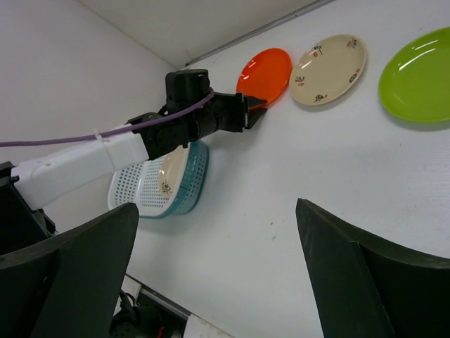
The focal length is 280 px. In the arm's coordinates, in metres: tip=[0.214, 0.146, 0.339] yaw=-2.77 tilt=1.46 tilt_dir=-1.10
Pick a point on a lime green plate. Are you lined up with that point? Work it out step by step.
Lime green plate: at (415, 80)
Where the gripper would land if lowered vertically: (391, 280)
Offset right in the picture ≈ 0.114 m
Offset up in the picture ≈ 0.260 m
Picture right, in the arm's axes = (cos(yaw), sin(yaw)) = (cos(-2.77), sin(-2.77)) = (-0.932, -0.363)
Picture up, in the arm's axes = (-sin(yaw), cos(yaw)) = (0.363, -0.932)
Move = offset right · picture right + offset up · picture up = 0.114 · (-0.932, -0.363) + 0.260 · (0.363, -0.932) = (-0.012, -0.284) m
Goal = tip + move = (0.214, 0.146) + (-0.012, -0.284) = (0.202, -0.138) m
Length of the move = √((-0.012)² + (-0.284)²) = 0.284 m
Lined up (within 0.02 m)? 0.284 ≥ 0.02, so no
